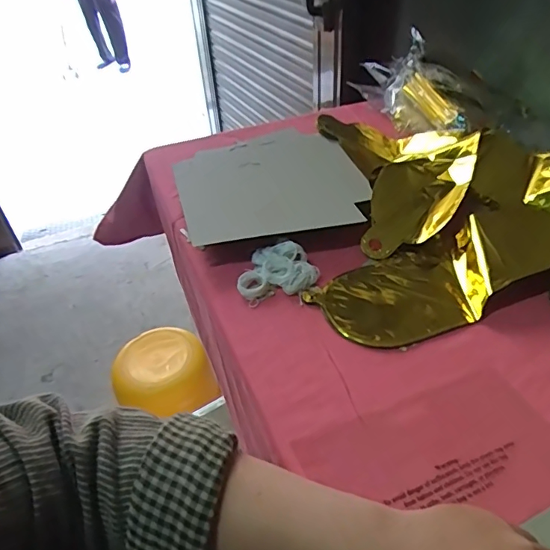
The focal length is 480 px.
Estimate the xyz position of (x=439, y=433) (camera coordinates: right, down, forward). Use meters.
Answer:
(0.128, 0.122, 0.374)

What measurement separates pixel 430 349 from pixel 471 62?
59.9 cm

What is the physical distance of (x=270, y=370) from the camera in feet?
1.365

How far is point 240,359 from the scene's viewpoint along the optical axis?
43.1 cm

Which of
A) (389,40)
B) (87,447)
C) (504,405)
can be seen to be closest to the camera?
(87,447)

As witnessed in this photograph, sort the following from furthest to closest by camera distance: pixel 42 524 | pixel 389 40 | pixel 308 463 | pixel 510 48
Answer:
1. pixel 389 40
2. pixel 510 48
3. pixel 308 463
4. pixel 42 524

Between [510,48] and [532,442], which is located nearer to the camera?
[532,442]

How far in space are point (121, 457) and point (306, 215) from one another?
492mm

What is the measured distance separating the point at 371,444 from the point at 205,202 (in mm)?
397

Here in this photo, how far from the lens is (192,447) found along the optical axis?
0.285 metres

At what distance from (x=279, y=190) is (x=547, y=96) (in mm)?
425

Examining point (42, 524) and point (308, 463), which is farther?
point (308, 463)

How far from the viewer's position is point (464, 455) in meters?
0.356

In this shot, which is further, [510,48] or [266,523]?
[510,48]

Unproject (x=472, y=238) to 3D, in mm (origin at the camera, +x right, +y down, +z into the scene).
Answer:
(214, -39, 524)

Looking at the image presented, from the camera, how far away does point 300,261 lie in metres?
0.503

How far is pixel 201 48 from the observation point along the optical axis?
56.04 inches

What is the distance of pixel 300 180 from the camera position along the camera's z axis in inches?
26.76

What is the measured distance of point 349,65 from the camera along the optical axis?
0.969 meters

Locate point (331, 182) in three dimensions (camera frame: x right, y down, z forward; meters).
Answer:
(0.081, -0.133, 0.695)

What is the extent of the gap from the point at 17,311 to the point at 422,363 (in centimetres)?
156.2

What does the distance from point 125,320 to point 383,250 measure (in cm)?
115.8

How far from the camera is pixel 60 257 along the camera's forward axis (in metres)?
1.849
